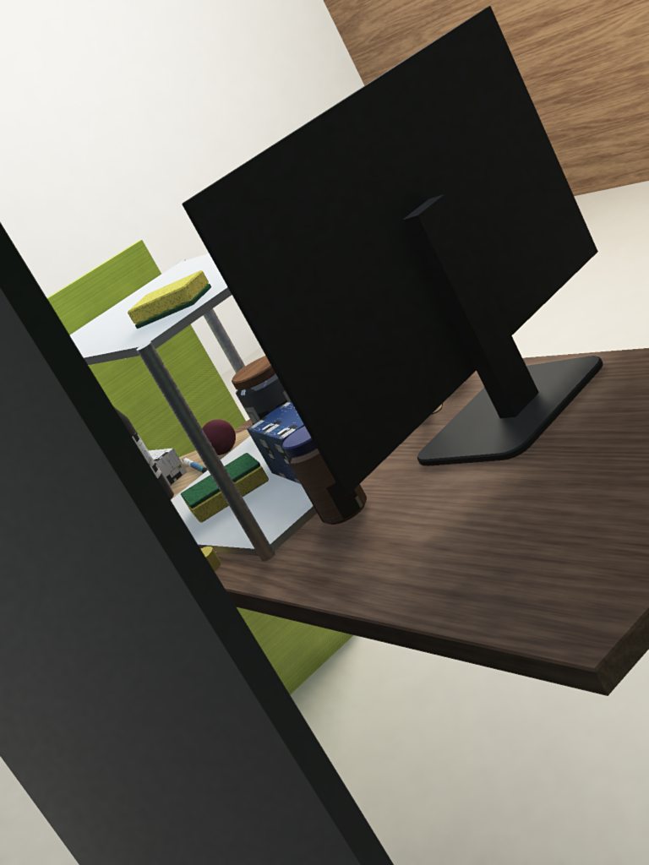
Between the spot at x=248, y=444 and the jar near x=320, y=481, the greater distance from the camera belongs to the spot at x=248, y=444.
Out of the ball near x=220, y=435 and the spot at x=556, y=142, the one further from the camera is the spot at x=556, y=142.
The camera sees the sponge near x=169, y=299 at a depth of 1.40 metres.
